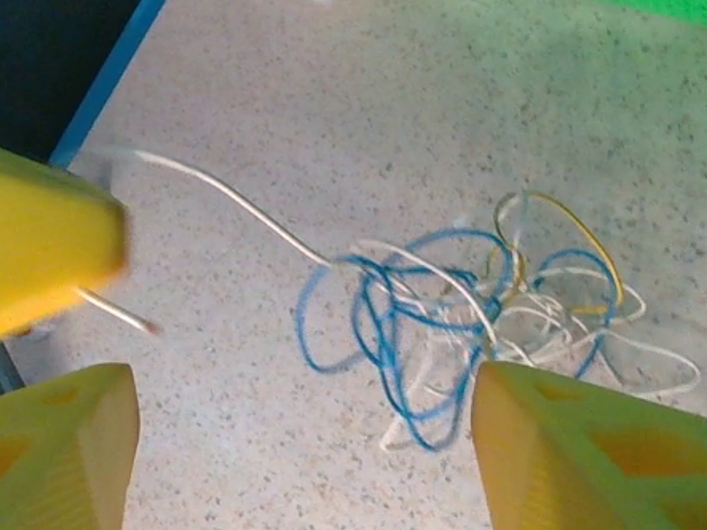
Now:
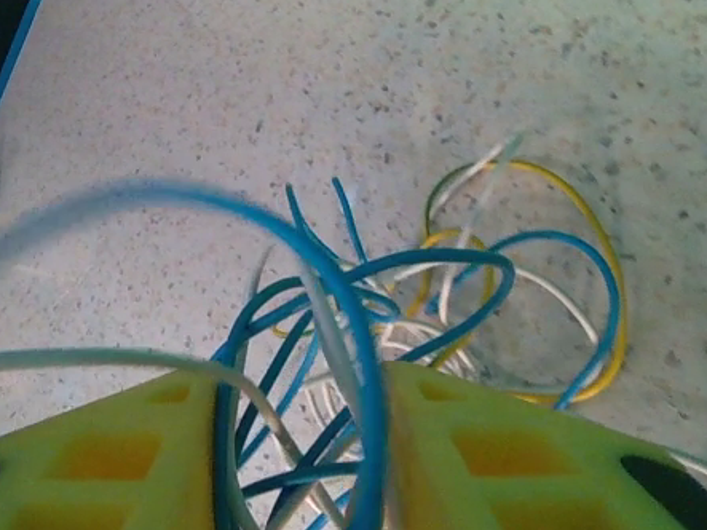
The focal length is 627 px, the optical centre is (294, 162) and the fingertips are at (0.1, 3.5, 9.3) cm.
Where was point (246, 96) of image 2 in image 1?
[377, 144]
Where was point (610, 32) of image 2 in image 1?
[636, 149]
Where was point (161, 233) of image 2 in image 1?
[300, 230]
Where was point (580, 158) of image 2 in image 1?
[613, 216]
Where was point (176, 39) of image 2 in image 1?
[308, 90]
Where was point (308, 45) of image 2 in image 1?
[430, 118]
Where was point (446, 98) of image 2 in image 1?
[532, 169]
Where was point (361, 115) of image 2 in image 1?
[471, 171]
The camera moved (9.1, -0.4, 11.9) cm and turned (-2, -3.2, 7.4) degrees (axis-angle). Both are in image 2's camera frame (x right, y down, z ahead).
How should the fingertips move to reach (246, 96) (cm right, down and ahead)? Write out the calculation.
Same point in image 1: (377, 144)
Lens distortion: small
Corrected for the turn = (377, 144) rotated by (2, 3.2, -7.4) degrees = (409, 109)
Shift in x = 409 - 246 = 163 px
Pixels from centre = 409 - 294 = 115 px
Depth = (focal length * move right - pixels from centre * move ahead) / shift = (627 * 9.1 - 115 * 11.9) / 163 = (5705.7 - 1368.5) / 163 = 4337.2 / 163 = 26.6 cm
Right of the camera = (x - centre x) * depth / focal length = (246 - 294) * 26.6 / 627 = -2.0 cm
Down from the camera = (y - centre y) * depth / focal length = (96 - 162) * 26.6 / 627 = -2.8 cm
Offset = (right, down, depth) - fingertips = (-2.0, -2.8, 26.6) - (0.1, 3.5, 9.3) = (-2.1, -6.3, 17.3) cm
Is that point where the fingertips would close? no
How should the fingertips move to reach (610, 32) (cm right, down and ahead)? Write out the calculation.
Same point in image 1: (636, 149)
Lens distortion: too large to triangulate
Estimated depth ~ 15.5 cm
Right of the camera = (x - centre x) * depth / focal length = (610 - 294) * 15.5 / 627 = 7.8 cm
Down from the camera = (y - centre y) * depth / focal length = (32 - 162) * 15.5 / 627 = -3.2 cm
Offset = (right, down, depth) - fingertips = (7.8, -3.2, 15.5) - (0.1, 3.5, 9.3) = (7.7, -6.7, 6.2) cm
Is that point where the fingertips would close? no
